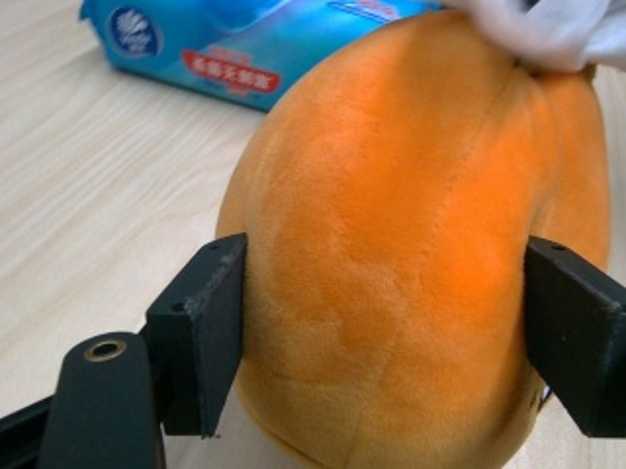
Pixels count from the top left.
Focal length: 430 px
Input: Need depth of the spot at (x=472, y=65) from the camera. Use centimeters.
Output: The spot at (x=472, y=65) is at a depth of 8.8 cm.
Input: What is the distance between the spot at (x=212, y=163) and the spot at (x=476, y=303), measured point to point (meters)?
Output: Between the spot at (x=212, y=163) and the spot at (x=476, y=303), the distance is 0.185 m.
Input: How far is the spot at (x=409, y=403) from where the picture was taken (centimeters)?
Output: The range from the camera to the spot at (x=409, y=403) is 7.4 cm.
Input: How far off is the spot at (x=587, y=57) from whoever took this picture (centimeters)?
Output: The spot at (x=587, y=57) has a depth from the camera of 10.3 cm.
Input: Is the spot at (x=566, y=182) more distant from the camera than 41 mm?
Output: yes
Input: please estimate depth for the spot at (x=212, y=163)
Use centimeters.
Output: The spot at (x=212, y=163) is at a depth of 23.3 cm.
